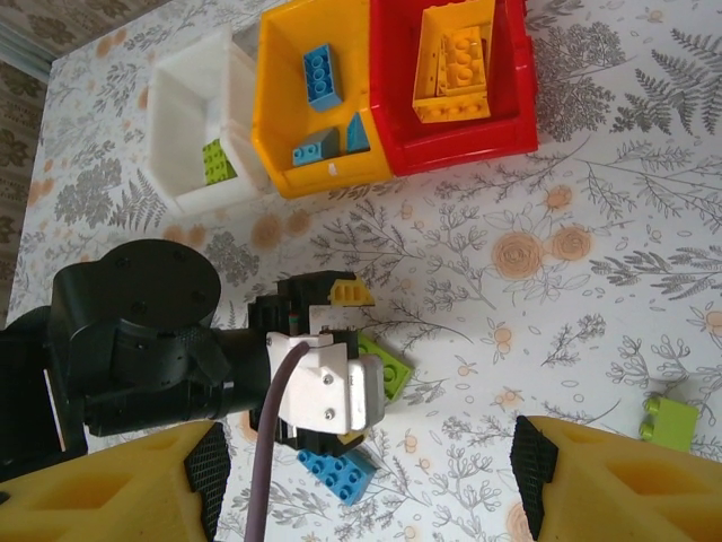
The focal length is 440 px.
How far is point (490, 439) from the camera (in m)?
0.337
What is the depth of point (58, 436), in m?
0.218
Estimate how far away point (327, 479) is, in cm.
36.8
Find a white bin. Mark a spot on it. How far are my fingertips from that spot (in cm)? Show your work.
Where the fingertips would meet: at (369, 438), depth ≈ 9.3 cm
White bin: at (193, 102), depth ≈ 54.0 cm
Forward = object depth − fingertip depth = 54.0 − 9.3 = 44.7 cm
Right of the fingertips ≈ -21.2 cm
Down from the fingertips ≈ -24.3 cm
Straight-line distance = √(forward² + right² + down²) = √(44.7² + (-21.2)² + (-24.3)²) = 55.1 cm
